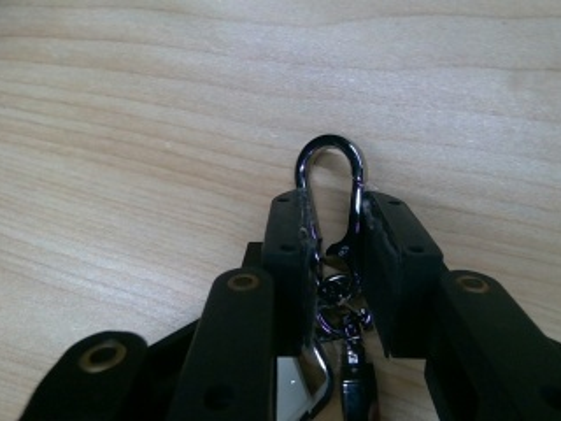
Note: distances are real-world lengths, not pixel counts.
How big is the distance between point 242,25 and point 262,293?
0.089m

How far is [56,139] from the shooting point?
0.124 metres

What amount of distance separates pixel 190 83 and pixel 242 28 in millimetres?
23

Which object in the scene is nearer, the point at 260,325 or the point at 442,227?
the point at 260,325

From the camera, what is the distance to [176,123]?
12.0cm

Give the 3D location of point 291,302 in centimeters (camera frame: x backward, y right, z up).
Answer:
(-7.3, 0.2, -1.8)

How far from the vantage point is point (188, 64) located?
0.120m

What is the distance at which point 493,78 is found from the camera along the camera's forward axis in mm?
108

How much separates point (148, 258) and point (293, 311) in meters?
0.062

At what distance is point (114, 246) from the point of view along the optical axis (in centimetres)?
12.0

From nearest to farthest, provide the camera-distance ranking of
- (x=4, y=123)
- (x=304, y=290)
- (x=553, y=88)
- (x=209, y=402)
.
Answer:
(x=209, y=402) → (x=304, y=290) → (x=553, y=88) → (x=4, y=123)

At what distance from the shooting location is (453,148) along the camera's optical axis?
4.25 inches

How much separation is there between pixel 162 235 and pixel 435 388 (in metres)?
0.085

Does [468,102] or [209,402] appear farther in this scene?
[468,102]

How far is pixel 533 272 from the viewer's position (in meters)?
0.103

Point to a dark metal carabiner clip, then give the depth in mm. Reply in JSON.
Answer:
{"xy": [332, 162], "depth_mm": 113}

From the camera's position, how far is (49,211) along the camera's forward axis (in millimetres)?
123

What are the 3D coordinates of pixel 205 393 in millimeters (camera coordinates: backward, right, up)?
(-48, -9, -23)
